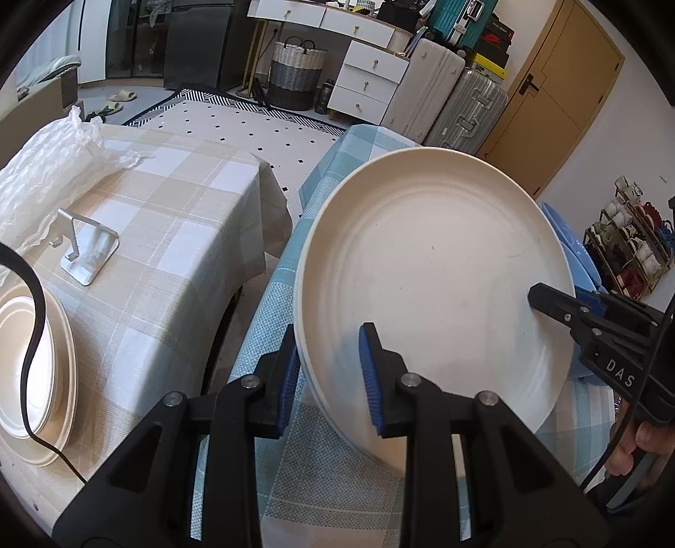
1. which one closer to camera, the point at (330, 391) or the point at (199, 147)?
The point at (330, 391).
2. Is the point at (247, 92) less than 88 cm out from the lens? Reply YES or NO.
NO.
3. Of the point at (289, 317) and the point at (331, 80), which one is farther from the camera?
The point at (331, 80).
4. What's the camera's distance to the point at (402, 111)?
162 cm.
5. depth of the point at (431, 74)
135 cm.
